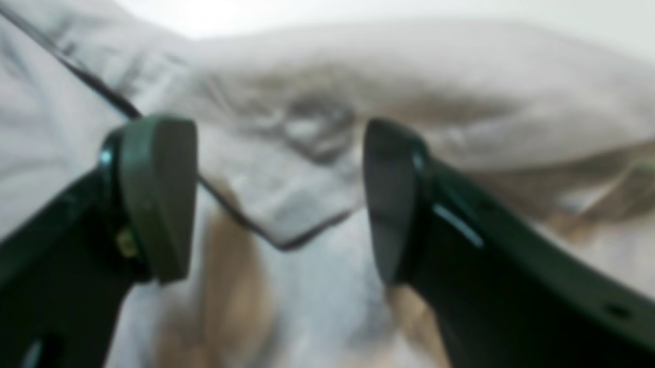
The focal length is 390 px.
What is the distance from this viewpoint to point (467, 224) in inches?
3.00

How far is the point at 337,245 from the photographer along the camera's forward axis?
0.430ft

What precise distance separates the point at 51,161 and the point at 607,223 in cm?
19.2

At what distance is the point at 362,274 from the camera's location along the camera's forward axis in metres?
0.130

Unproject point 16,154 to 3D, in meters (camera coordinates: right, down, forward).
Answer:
(-0.113, -0.011, 0.130)

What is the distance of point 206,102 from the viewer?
0.136m

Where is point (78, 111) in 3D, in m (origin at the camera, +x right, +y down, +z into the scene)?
(-0.091, -0.027, 0.132)

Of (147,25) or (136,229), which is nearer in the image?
(136,229)

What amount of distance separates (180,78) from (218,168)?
35 millimetres

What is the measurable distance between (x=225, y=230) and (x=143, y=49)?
73 millimetres

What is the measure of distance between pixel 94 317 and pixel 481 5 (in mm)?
177

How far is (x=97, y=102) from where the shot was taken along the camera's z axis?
13.4 cm

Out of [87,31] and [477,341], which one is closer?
[477,341]

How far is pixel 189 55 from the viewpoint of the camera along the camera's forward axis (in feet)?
0.438

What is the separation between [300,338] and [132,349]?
5.9 centimetres

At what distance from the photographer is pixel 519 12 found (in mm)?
170

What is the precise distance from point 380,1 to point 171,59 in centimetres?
9.0

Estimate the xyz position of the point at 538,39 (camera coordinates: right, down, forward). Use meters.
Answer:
(0.083, -0.058, 0.167)

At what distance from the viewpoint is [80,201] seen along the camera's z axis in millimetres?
75

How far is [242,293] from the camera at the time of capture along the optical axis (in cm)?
13.1

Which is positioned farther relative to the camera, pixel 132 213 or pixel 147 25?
pixel 147 25
